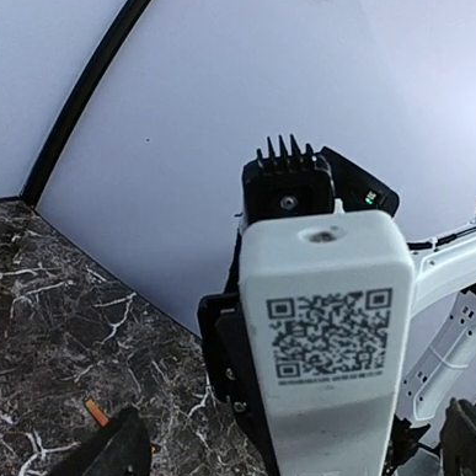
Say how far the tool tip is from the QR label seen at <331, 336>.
3 centimetres, roughly.
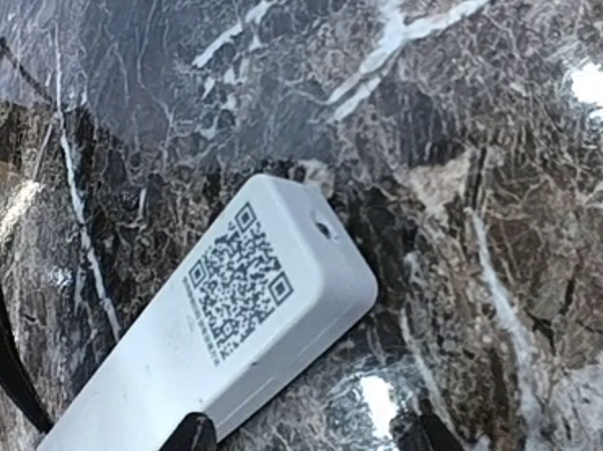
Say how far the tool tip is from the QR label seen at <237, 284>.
4 centimetres, roughly.
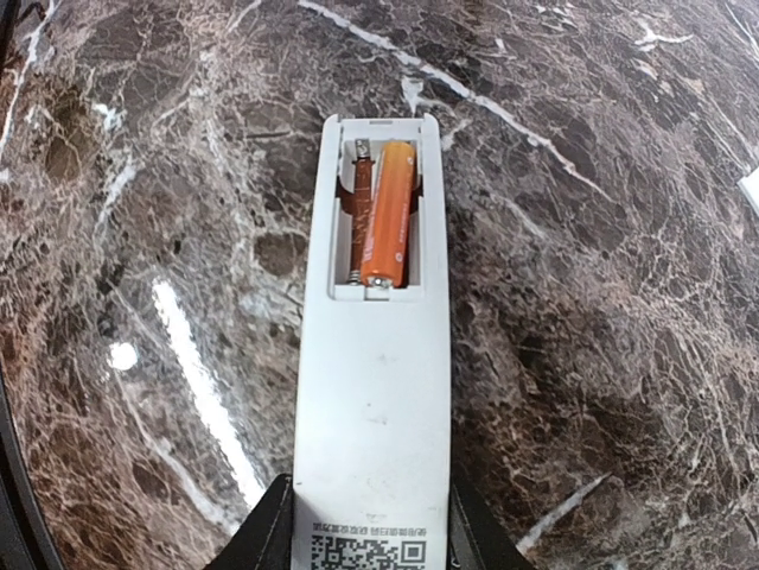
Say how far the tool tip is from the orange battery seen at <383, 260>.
6 centimetres, roughly.
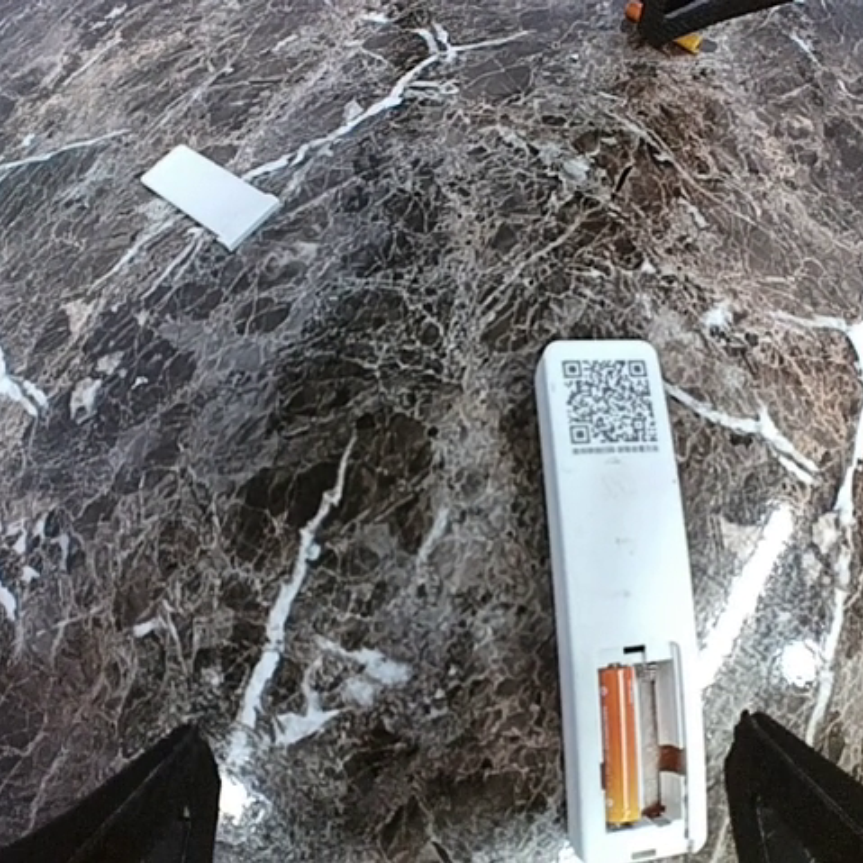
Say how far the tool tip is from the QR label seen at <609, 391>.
11 centimetres, roughly.
